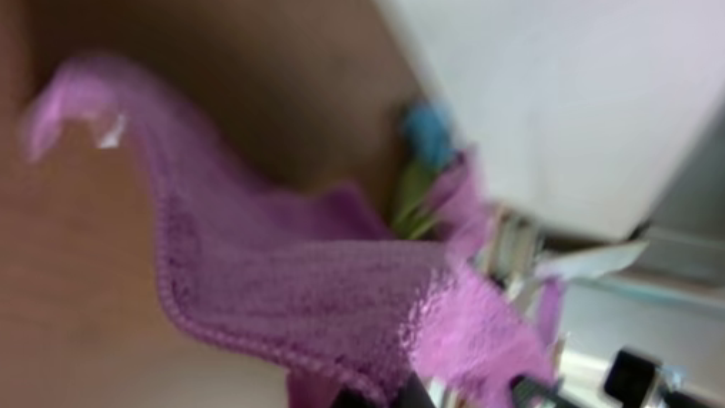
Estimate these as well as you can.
Determine whether the spot at pixel column 688, row 318 is located at a distance greater than 1000 mm from the camera. Yes or no?
Answer: Yes.
The spot at pixel column 632, row 161 to the spot at pixel column 585, row 99, how far in millimeters? Digits only.
Answer: 252
How far is the spot at pixel column 308, row 70 from where the picture was taken in millimeters? Digits only.
Answer: 387
